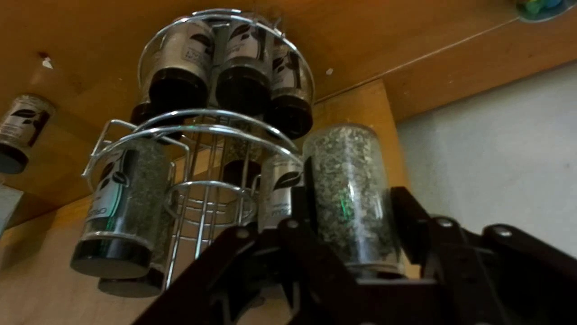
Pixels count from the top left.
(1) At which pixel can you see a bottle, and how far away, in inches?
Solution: (x=353, y=192), 6.1 inches
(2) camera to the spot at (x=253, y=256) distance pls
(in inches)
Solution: I'd say 4.5 inches.
